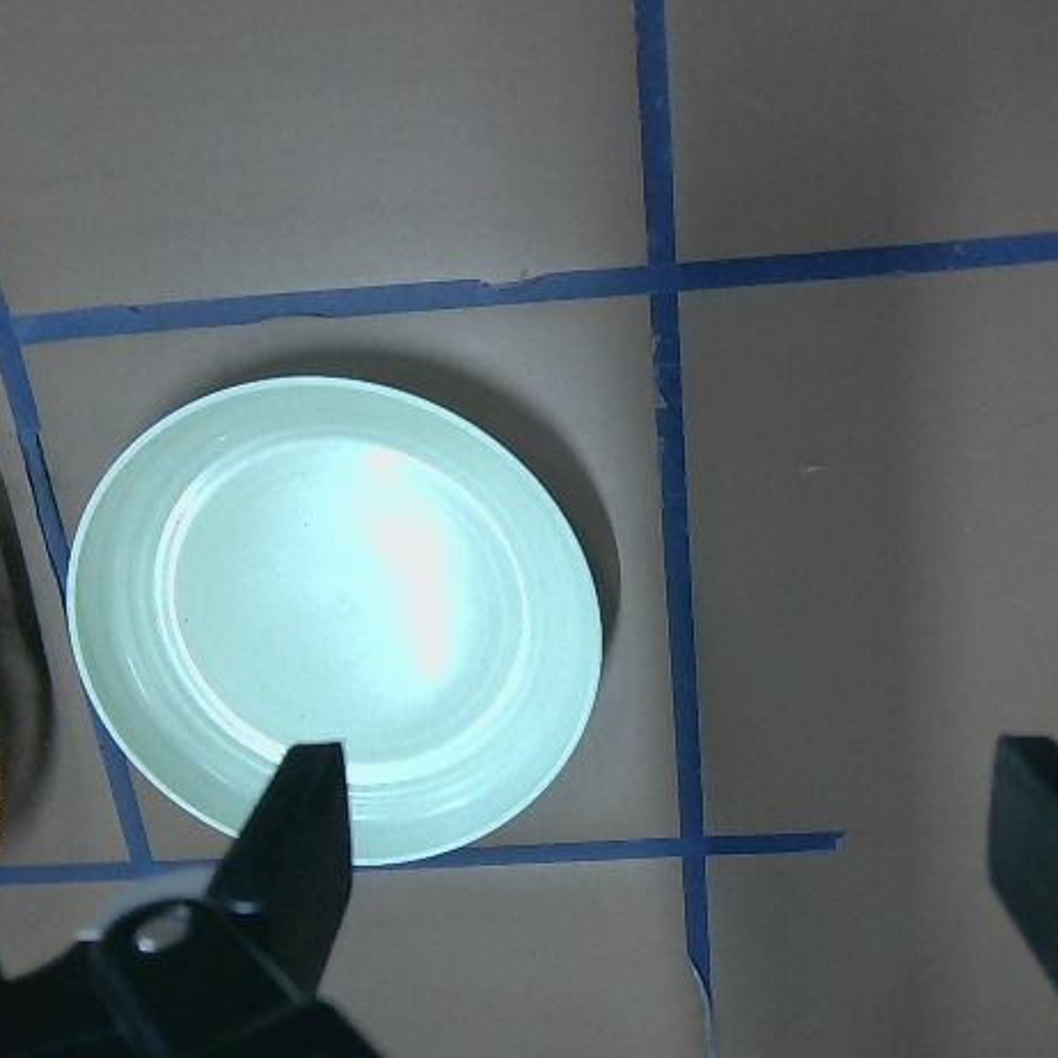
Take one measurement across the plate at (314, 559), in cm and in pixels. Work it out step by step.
True span ≈ 19.4 cm
Opposite edges: (74, 556), (596, 675)
Span in the image = sqrt((596 - 74)^2 + (675 - 556)^2) = 535 px
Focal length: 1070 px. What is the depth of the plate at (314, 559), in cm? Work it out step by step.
Depth = focal length * true span / span in the image = 1070 * 19.4 / 535 = 38.8 cm
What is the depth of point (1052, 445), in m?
0.383
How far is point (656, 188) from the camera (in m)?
0.358
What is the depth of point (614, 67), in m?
0.346
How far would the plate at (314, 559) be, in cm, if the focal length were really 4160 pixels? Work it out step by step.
Depth = focal length * true span / span in the image = 4160 * 19.4 / 535 = 150.8 cm
